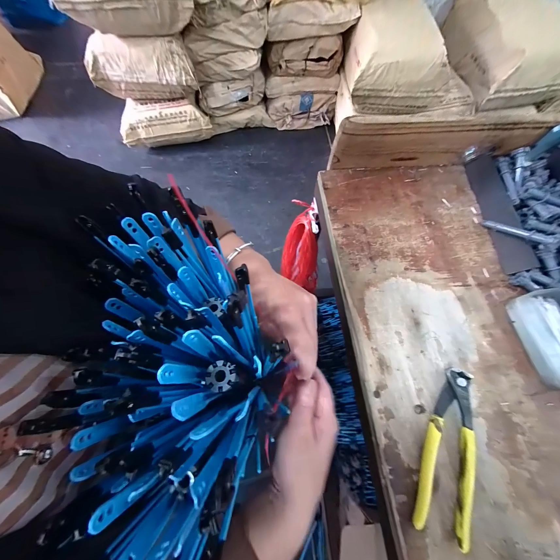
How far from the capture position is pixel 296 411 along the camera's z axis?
23.6cm

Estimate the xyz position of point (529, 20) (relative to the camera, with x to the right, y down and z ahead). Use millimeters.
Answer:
(1299, -1349, 1227)

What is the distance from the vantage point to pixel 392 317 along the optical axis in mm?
323

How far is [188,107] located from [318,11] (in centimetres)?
86.6

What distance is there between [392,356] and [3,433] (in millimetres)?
347

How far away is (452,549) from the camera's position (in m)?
0.230

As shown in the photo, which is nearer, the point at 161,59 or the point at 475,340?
the point at 475,340

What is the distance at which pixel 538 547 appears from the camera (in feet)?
0.780

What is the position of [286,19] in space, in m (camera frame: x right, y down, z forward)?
(0.034, -1.332, 1.208)

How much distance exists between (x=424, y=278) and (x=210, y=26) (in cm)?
178.8

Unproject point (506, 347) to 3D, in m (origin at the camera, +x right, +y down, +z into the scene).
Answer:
(0.300, 0.090, 0.313)

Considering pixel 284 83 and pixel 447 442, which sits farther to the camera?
pixel 284 83

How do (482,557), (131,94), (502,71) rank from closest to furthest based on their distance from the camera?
(482,557), (502,71), (131,94)

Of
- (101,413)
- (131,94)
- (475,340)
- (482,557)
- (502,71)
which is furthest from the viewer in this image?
(131,94)

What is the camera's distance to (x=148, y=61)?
4.189 feet

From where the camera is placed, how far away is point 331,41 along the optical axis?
1326mm

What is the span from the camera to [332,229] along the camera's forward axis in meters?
0.376

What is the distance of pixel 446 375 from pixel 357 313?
0.415 feet

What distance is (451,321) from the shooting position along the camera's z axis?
323mm

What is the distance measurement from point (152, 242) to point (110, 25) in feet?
5.719

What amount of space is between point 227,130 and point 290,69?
1.883 feet

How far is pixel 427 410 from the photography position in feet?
0.918

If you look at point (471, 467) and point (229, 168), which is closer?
point (471, 467)
